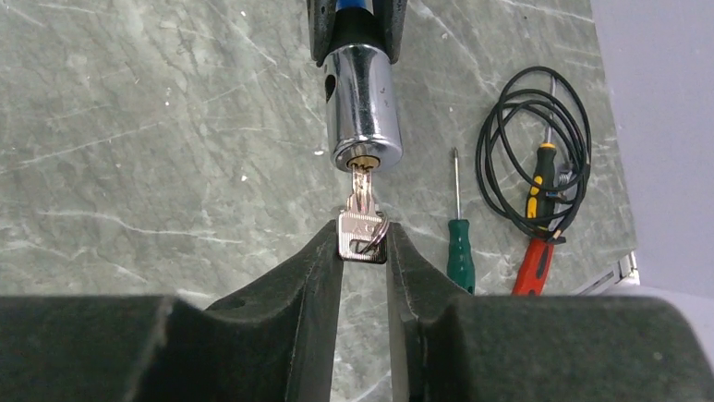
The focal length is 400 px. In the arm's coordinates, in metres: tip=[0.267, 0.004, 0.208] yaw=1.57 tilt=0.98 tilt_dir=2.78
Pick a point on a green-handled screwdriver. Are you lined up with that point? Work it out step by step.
Green-handled screwdriver: at (459, 249)
Spot straight below the gripper: (258, 209)
Gap right in the image ≈ 0.196 m
Gap up in the image ≈ -0.045 m
Image right, in the arm's axes = (cos(yaw), sin(yaw)) = (cos(1.57), sin(1.57)) = (0.001, 1.000)
Image up, in the arm's axes = (-sin(yaw), cos(yaw)) = (-1.000, 0.001)
Move = gap right · image right + gap up · image up = 0.196 · (0.001, 1.000) + (-0.045) · (-1.000, 0.001) = (0.045, 0.196) m
Goal = tip + move = (0.267, 0.004) + (0.045, 0.196) = (0.312, 0.200) m
Length of the move = √(0.045² + 0.196²) = 0.201 m
Lined up (within 0.02 m)? 0.201 ≥ 0.02, so no
